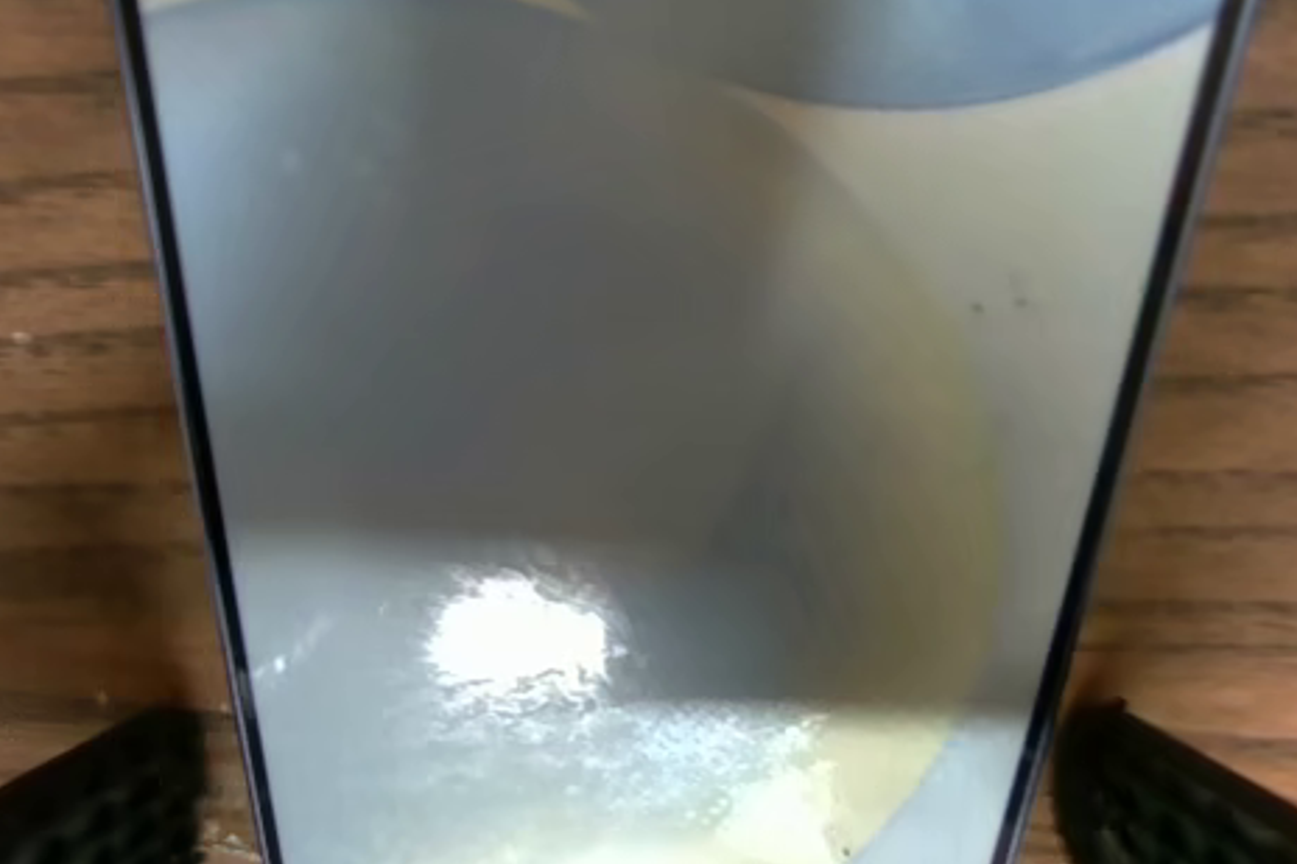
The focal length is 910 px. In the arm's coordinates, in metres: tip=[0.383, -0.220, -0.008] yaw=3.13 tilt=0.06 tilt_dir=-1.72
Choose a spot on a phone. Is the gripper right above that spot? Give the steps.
Phone: pixel (672, 227)
Spot straight below the gripper: (600, 762)
Offset right in the image ~ 0.005 m
Offset up in the image ~ 0.056 m
Image right, in the arm's axes = (cos(yaw), sin(yaw)) = (cos(3.13), sin(3.13)) = (-1.000, 0.012)
Image up, in the arm's axes = (-sin(yaw), cos(yaw)) = (-0.012, -1.000)
Move = offset right * image right + offset up * image up = 0.005 * (-1.000, 0.012) + 0.056 * (-0.012, -1.000) = (-0.006, -0.056) m
Target = tip + move = (0.383, -0.220) + (-0.006, -0.056) = (0.377, -0.276) m
Length of the move = sqrt((-0.006)**2 + (-0.056)**2) = 0.056 m
Lined up (within 0.02 m)? 0.056 >= 0.02, so no
